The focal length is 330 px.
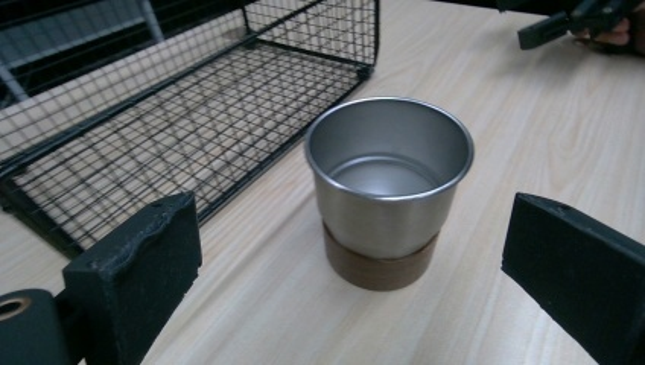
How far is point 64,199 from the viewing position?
263 mm

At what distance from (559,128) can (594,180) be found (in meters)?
0.065

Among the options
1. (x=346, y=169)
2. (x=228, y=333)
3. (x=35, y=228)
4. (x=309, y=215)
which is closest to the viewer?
(x=35, y=228)

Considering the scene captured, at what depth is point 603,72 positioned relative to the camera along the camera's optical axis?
34.8 centimetres

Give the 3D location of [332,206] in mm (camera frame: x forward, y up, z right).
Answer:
(151, -11, 4)

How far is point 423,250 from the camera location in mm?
170

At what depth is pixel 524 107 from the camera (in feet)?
1.030

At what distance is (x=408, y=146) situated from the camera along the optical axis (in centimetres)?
19.8

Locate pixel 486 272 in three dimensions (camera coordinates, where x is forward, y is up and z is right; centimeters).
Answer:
(19.5, -5.4, 9.7)

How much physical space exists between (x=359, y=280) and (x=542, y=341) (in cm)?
9.6

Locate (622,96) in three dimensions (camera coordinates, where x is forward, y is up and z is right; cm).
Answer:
(31.5, 8.3, 28.8)

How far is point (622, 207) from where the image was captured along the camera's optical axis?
223 mm

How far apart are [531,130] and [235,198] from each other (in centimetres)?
26.0

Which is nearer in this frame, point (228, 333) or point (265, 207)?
point (228, 333)

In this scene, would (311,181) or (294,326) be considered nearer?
(294,326)

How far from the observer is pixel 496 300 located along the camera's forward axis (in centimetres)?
18.3

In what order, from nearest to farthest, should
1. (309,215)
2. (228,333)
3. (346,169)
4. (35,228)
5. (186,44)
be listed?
(35,228), (228,333), (346,169), (309,215), (186,44)

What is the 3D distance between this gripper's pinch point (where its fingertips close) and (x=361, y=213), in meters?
0.029

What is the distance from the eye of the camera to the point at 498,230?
8.51 inches

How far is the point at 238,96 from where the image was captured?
0.363m

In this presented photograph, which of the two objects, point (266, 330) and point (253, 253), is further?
point (253, 253)

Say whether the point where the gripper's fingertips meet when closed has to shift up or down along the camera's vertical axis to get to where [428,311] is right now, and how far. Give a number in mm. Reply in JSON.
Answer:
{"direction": "down", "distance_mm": 63}

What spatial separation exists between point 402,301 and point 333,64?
0.302m

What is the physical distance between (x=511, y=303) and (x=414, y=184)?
0.084 meters

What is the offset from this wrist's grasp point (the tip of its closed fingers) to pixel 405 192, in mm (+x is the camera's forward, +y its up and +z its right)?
(82, 2, 39)

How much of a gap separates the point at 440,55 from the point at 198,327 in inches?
15.33

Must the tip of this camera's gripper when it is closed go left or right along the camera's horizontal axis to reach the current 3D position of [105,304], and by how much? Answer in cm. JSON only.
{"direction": "left", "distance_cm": 4.6}
